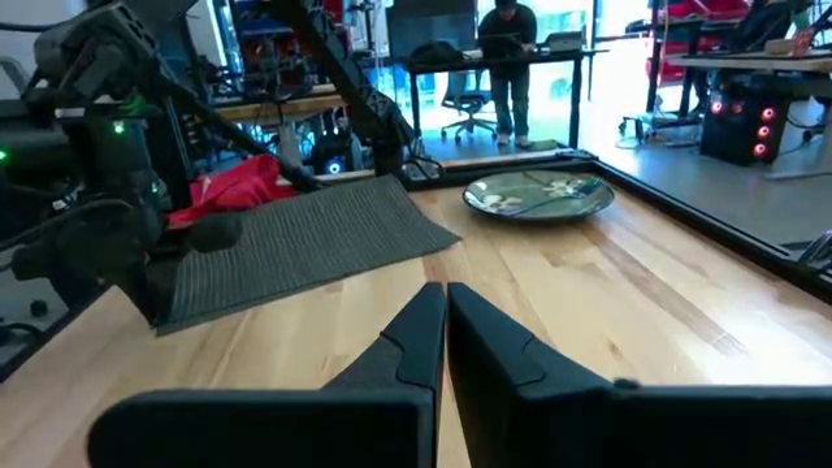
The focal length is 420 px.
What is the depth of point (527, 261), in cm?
48.6
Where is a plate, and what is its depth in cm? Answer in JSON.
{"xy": [529, 195], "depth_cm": 66.6}
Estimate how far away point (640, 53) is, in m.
3.730
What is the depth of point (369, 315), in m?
0.417
